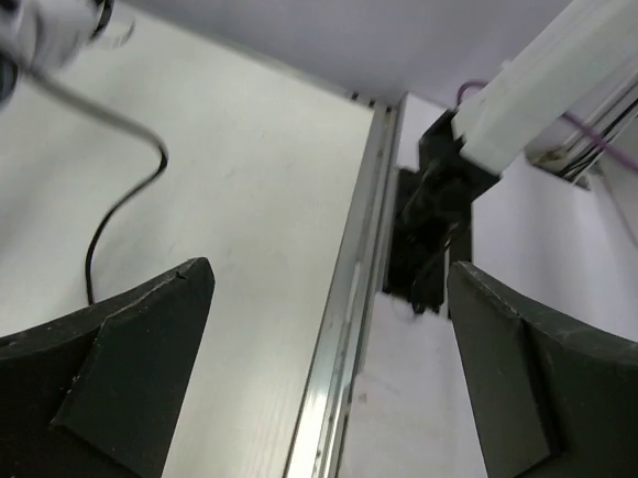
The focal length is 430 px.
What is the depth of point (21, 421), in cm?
6.5
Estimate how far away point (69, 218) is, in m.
0.376
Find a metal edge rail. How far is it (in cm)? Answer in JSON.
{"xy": [316, 434], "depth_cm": 34.6}
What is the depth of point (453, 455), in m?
0.375
